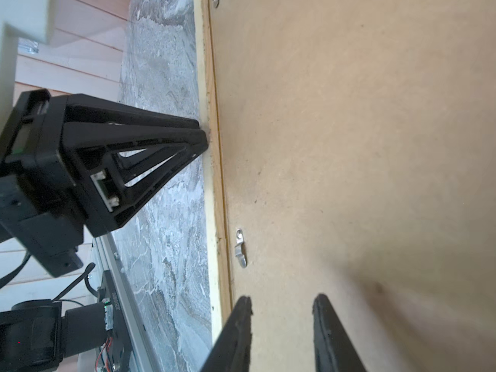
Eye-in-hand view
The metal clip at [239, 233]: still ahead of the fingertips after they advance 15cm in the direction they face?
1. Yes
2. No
2. No
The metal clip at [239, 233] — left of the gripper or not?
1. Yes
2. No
1. Yes
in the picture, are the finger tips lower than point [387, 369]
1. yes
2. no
2. no
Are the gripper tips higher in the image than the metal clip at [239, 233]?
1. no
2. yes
1. no
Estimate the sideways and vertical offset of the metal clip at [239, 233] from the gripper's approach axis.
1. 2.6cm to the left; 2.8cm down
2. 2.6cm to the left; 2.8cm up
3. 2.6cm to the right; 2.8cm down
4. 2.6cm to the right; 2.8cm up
1. 2.6cm to the left; 2.8cm down
